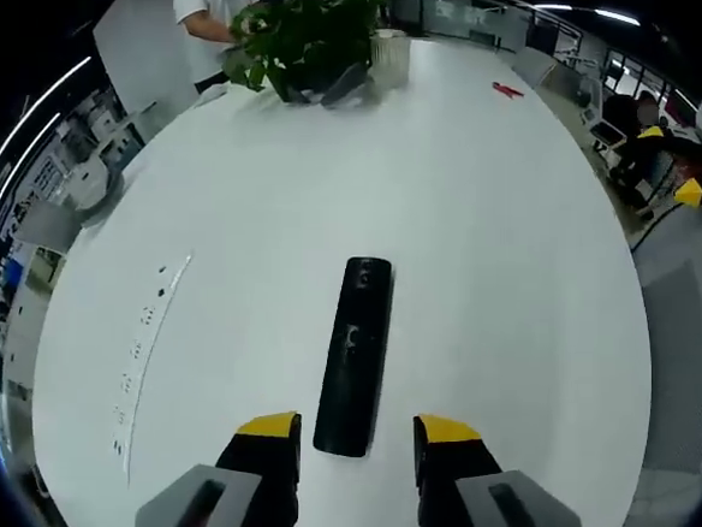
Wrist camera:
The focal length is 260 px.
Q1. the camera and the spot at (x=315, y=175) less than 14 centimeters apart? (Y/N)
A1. N

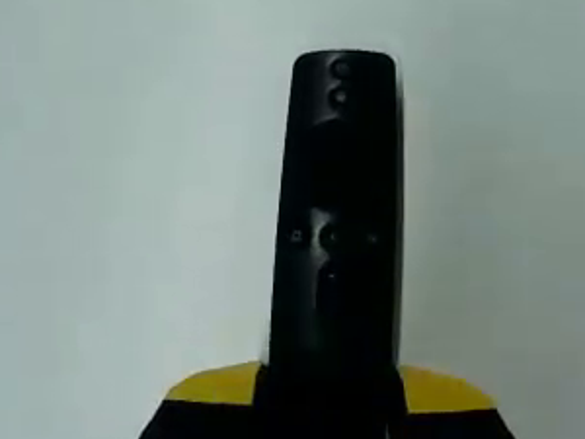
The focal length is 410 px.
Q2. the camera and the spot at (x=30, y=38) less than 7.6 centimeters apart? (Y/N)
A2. N

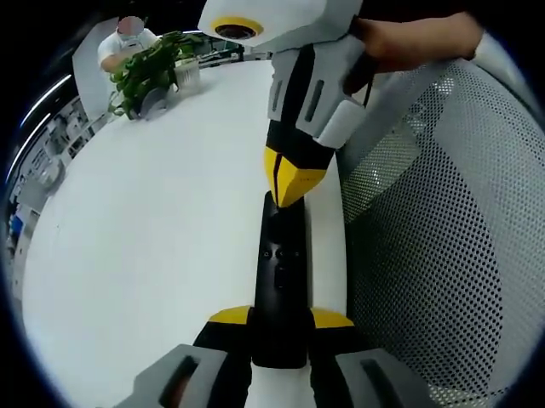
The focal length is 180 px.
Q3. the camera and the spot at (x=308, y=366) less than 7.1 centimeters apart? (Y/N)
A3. N

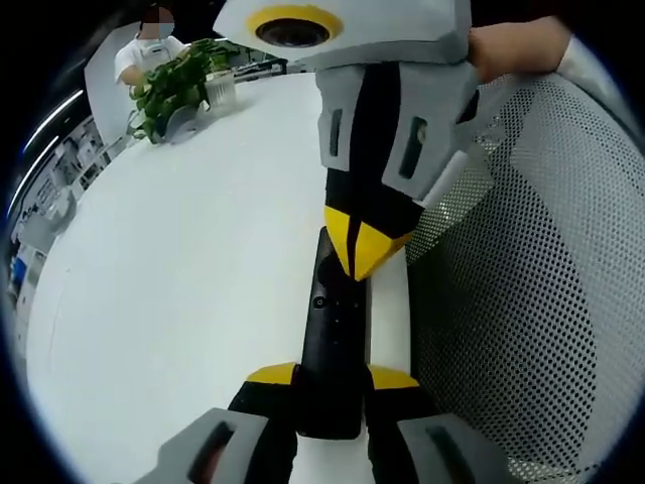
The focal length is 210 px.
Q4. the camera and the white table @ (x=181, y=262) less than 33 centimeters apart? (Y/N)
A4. Y

